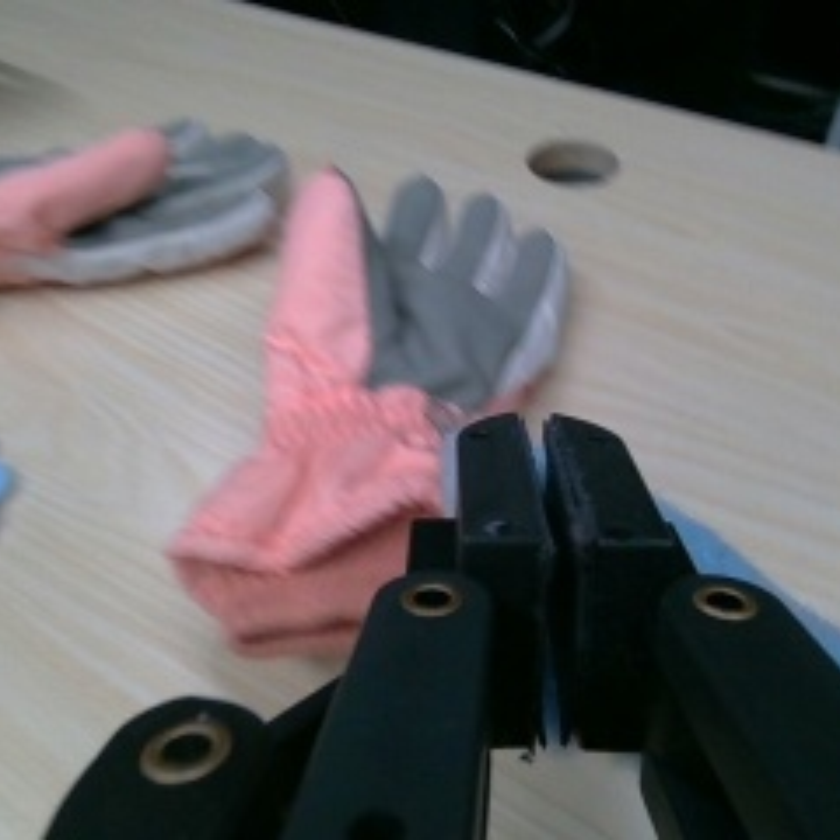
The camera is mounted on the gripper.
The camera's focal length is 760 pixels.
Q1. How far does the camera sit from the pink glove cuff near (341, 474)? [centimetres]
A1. approximately 21.4 centimetres

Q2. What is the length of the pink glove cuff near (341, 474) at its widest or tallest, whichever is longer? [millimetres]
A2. approximately 78 millimetres

